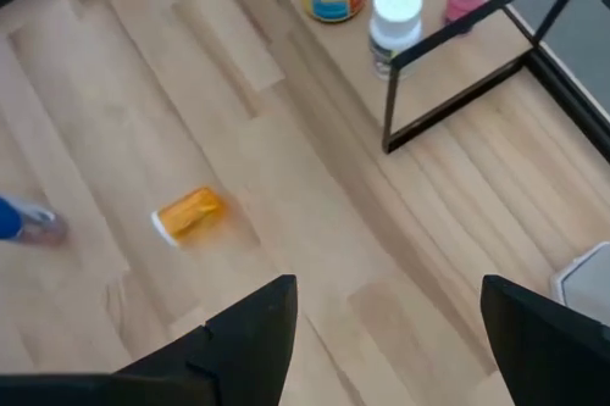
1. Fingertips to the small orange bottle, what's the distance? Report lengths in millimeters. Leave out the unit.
369
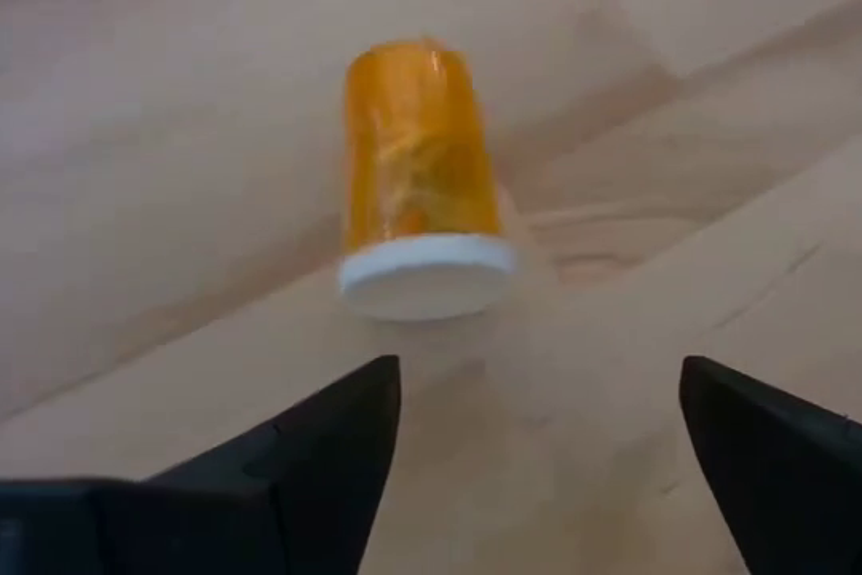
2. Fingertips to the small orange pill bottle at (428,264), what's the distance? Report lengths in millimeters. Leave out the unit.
38
